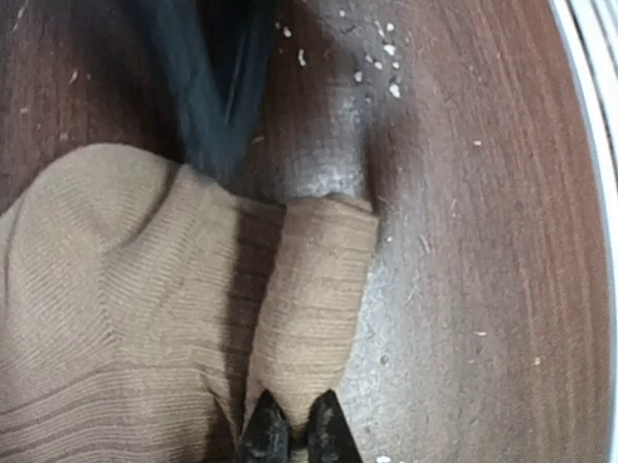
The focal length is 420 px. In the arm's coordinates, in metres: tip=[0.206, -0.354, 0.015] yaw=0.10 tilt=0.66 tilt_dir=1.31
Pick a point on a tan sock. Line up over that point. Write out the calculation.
Tan sock: at (68, 303)
Spot straight below the gripper: (297, 409)
Gap right in the image ≈ -0.056 m
Gap up in the image ≈ 0.024 m
Image right, in the arm's axes = (cos(yaw), sin(yaw)) = (cos(0.10), sin(0.10)) = (0.995, 0.100)
Image up, in the arm's axes = (-sin(yaw), cos(yaw)) = (-0.100, 0.995)
Move = gap right × image right + gap up × image up = -0.056 × (0.995, 0.100) + 0.024 × (-0.100, 0.995) = (-0.058, 0.018) m
New position = tip + move = (0.206, -0.354) + (-0.058, 0.018) = (0.148, -0.336) m
Length of the move = √((-0.058)² + 0.018²) = 0.061 m
Lined up already (within 0.02 m)? 0.061 ≥ 0.02, so no
